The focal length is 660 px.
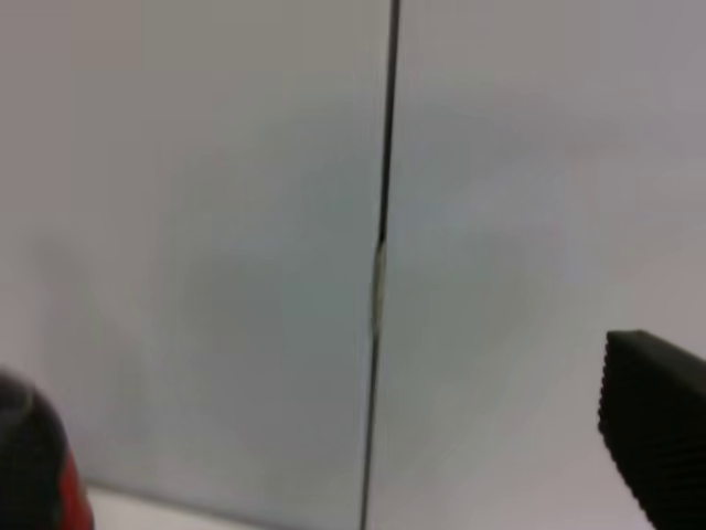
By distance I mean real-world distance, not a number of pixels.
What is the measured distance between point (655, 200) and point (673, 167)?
0.02m

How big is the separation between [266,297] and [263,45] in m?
0.14

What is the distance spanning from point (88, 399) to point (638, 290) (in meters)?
0.37

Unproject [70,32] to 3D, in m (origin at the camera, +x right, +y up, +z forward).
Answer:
(-0.147, 0.124, 0.354)

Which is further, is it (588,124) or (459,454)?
(459,454)

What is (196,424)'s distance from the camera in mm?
455

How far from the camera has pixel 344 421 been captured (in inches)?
16.29

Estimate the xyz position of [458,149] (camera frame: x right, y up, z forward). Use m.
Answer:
(0.052, 0.057, 0.317)

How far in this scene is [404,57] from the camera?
0.30 meters

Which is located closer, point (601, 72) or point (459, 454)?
point (601, 72)

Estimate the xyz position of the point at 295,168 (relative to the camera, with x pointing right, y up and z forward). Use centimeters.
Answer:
(-2.8, 5.3, 34.8)

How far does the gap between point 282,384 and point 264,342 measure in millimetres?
31

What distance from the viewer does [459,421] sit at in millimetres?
390

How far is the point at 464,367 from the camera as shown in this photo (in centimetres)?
37.2

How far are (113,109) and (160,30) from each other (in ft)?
0.18

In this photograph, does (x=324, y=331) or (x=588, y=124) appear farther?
(x=324, y=331)

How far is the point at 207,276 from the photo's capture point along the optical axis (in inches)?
15.72

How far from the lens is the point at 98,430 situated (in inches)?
19.17

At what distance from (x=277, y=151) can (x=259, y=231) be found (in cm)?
5.0

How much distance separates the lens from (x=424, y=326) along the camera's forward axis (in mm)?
367

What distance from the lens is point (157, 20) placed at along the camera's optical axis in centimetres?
33.6
